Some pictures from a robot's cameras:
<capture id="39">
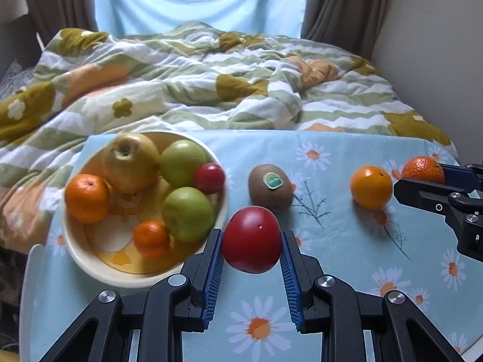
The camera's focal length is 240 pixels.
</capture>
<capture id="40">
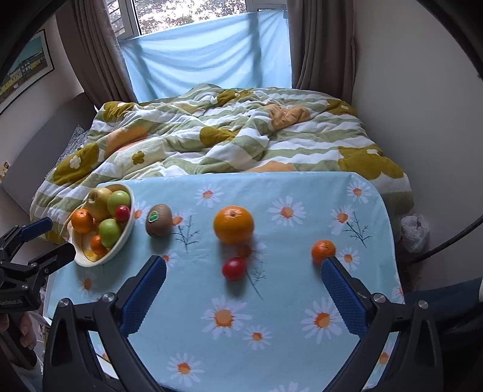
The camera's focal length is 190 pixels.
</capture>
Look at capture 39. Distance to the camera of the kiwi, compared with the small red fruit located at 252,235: farther.
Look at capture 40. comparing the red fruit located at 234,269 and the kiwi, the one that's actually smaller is the red fruit.
